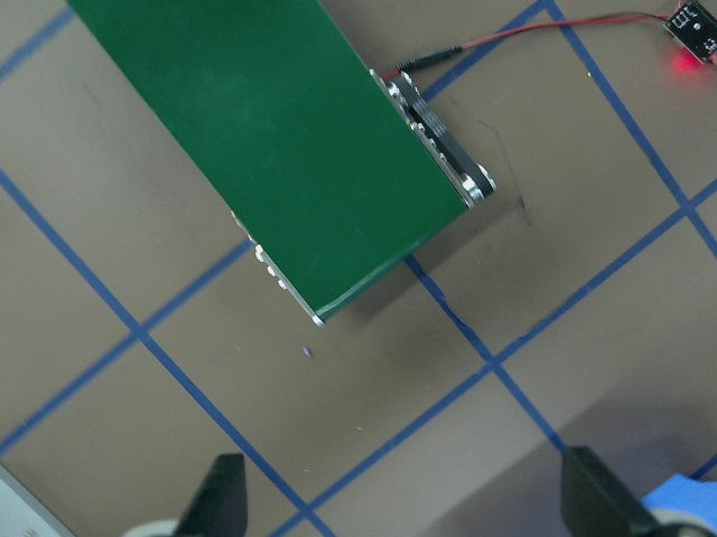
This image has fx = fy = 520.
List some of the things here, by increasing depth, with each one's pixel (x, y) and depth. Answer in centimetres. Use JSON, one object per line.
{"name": "green conveyor belt", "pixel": [268, 99], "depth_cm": 39.0}
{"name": "blue object", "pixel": [681, 493], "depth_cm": 51.5}

